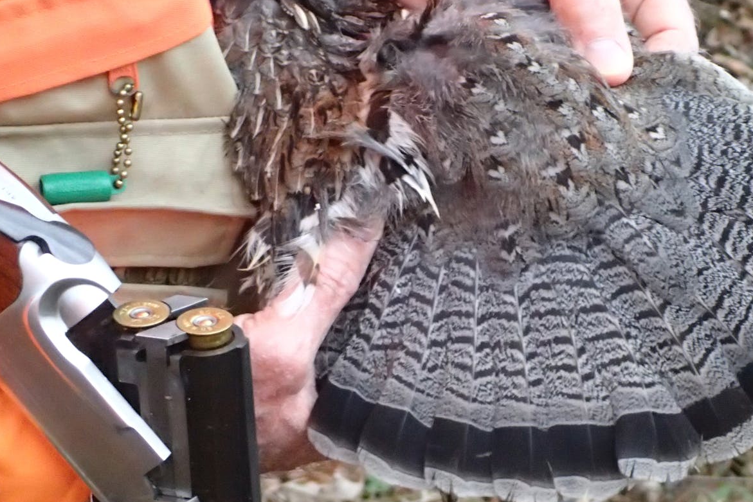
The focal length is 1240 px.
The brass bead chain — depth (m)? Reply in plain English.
Approximately 0.523 m.
